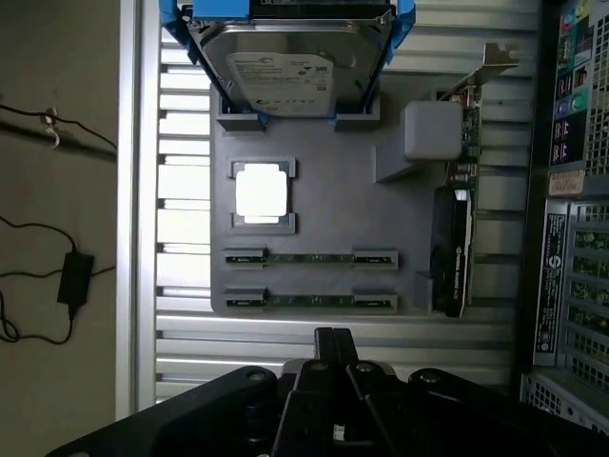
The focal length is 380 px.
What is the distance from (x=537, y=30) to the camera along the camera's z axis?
1.050 ft

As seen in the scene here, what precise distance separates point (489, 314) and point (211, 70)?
30.2cm

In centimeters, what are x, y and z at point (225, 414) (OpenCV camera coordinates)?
(-1.9, 4.4, 9.1)

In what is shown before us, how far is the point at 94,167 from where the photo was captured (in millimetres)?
1181

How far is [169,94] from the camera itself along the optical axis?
333mm

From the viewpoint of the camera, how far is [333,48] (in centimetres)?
19.5

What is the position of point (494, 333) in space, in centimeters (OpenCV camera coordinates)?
(17.2, 9.1, 33.5)

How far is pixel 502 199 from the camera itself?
1.082ft

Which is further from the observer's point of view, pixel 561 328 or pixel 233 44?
pixel 561 328

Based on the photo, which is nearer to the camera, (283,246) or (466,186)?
(466,186)

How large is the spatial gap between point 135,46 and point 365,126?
0.216 meters

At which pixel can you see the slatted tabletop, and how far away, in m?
[186,333], 0.343 m

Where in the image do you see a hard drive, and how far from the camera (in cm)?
(290, 67), 21.7 cm

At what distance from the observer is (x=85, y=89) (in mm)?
1190

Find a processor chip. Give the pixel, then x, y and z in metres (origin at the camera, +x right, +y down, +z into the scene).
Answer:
[262,193], at (-0.034, -0.032, 0.312)

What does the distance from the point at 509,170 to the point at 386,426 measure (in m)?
0.315

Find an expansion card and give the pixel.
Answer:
[452, 239]

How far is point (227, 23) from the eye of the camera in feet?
0.581

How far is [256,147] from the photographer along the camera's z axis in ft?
1.061

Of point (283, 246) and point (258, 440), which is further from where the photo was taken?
point (283, 246)

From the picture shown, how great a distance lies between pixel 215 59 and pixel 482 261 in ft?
0.895
